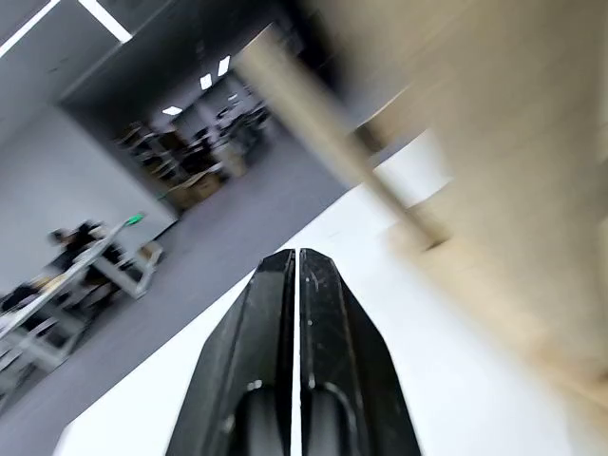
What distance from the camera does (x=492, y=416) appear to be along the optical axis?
0.17 meters

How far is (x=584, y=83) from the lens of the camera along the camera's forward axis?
2.54 inches

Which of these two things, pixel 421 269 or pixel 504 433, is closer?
pixel 504 433

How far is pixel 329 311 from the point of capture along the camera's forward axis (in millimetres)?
65

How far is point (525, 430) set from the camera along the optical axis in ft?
0.52

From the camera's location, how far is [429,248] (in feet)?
0.96

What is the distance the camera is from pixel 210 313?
484 mm

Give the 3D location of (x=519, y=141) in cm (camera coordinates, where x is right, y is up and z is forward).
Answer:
(5.6, 2.6, 7.5)

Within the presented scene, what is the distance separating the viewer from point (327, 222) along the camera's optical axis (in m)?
0.47

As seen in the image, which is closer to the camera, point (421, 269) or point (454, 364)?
point (454, 364)

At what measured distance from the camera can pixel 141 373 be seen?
1.568ft

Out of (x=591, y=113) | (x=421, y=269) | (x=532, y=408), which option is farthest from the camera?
(x=421, y=269)

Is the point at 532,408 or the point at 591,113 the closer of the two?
the point at 591,113

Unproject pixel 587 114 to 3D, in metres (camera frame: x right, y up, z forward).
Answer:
(0.065, 0.029, 0.065)

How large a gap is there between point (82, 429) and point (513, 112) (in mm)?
656

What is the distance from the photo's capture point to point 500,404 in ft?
0.57

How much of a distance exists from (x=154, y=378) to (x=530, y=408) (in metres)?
0.47

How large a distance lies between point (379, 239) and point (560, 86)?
0.953ft

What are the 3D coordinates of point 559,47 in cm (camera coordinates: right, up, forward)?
(6.8, 5.1, 7.5)

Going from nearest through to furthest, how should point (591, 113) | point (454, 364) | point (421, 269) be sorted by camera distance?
point (591, 113)
point (454, 364)
point (421, 269)

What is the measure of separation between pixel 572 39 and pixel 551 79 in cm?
2.2
